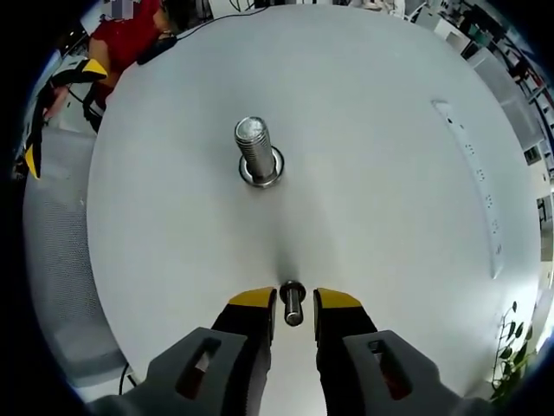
Question: How far is the small bolt at (293, 302) from me, looking through this camera?
a: 0.11 m
b: 0.03 m
c: 0.06 m
Answer: a

Question: How far is pixel (151, 297) from me, looking through this camera?
a: 0.14 m
b: 0.42 m
c: 0.08 m
d: 0.24 m
Answer: a

Question: How far is pixel (313, 269) from me, looking through this camera?
a: 0.29 m
b: 0.07 m
c: 0.14 m
Answer: c

Question: How far is pixel (263, 267) from me, looking through this camera?
a: 0.03 m
b: 0.29 m
c: 0.14 m
d: 0.07 m
Answer: c

Question: How far is pixel (146, 320) from me, looking through this camera?
a: 0.13 m
b: 0.27 m
c: 0.07 m
Answer: a

Question: How far is pixel (218, 64) from me, looking through this camera?
a: 0.12 m
b: 0.19 m
c: 0.30 m
Answer: b

Question: Tell me if pixel (276, 319) is nearer to the camera than 0.33 m.
a: No
b: Yes
Answer: b

Question: Can you tell how far pixel (186, 135) is from the camera?
a: 0.17 m
b: 0.10 m
Answer: a

